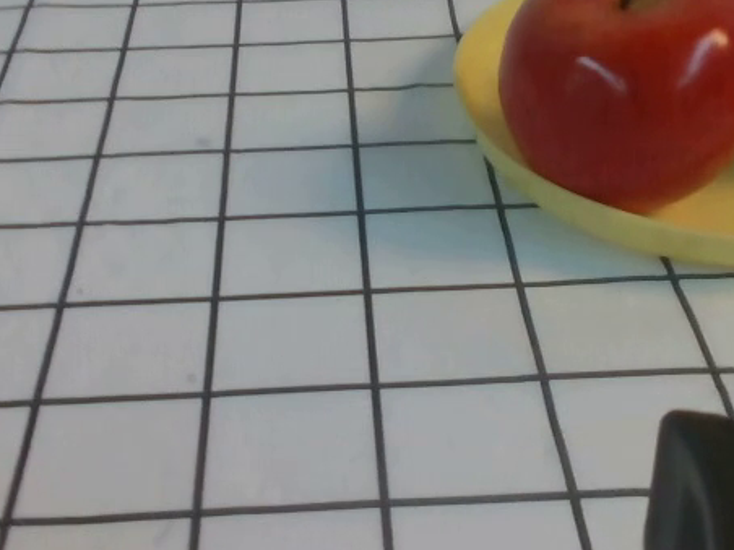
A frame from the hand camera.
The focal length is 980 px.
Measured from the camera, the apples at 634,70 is 28.5 centimeters away.
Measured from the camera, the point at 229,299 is 31.2 centimeters away.
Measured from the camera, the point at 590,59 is 29.0 centimeters away.
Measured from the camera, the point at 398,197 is 34.7 centimeters away.
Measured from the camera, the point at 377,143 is 37.2 centimeters away.
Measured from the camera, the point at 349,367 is 28.8 centimeters away.
